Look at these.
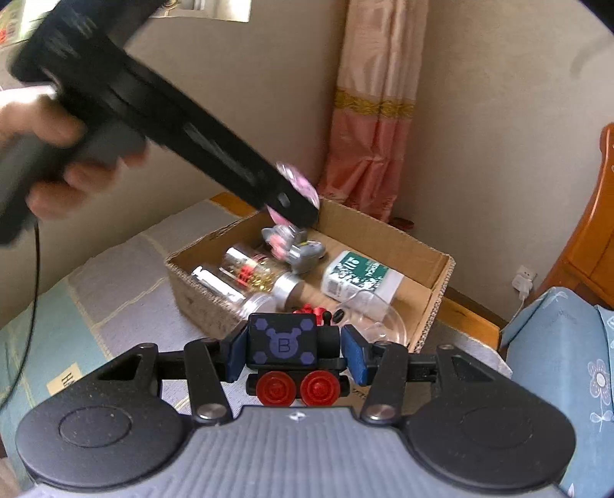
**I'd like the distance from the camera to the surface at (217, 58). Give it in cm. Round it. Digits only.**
43

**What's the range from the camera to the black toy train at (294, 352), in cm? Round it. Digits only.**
12

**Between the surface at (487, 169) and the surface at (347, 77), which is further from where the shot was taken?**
surface at (487, 169)

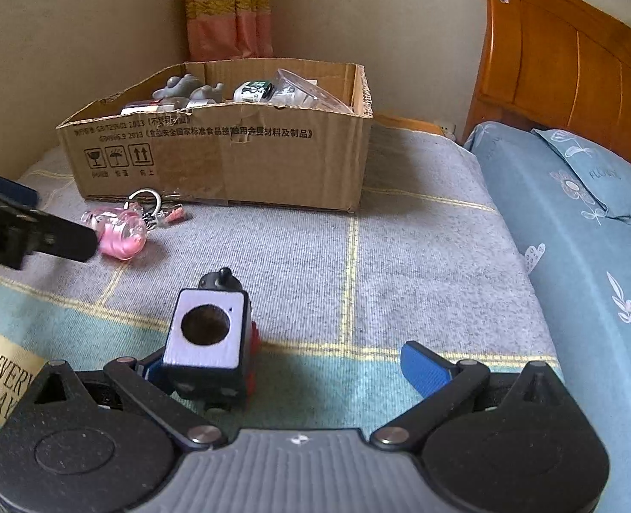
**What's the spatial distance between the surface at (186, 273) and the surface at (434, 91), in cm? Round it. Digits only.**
116

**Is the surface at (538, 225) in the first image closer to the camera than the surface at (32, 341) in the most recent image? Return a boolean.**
False

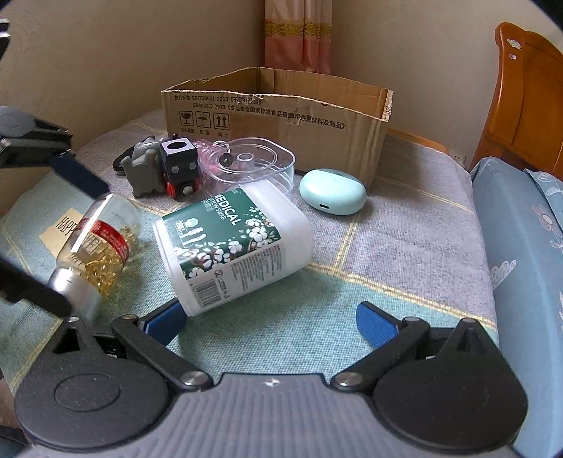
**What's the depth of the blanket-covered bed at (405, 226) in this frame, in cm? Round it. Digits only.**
21

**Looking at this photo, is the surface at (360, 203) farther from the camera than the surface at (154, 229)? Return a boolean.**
True

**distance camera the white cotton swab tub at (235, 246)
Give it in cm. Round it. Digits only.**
14

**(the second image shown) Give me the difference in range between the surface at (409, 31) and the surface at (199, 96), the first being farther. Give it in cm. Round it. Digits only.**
57

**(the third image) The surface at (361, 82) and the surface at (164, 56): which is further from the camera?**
surface at (361, 82)

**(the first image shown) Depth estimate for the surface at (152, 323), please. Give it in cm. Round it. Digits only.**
31

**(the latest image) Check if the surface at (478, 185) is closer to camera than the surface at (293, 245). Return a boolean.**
False

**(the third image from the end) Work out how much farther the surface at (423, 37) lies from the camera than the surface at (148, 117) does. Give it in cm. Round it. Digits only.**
51

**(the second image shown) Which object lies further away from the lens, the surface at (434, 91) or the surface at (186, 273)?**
surface at (434, 91)

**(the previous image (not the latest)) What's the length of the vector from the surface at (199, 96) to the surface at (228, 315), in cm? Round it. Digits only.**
28

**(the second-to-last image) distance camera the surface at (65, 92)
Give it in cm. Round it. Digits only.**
37

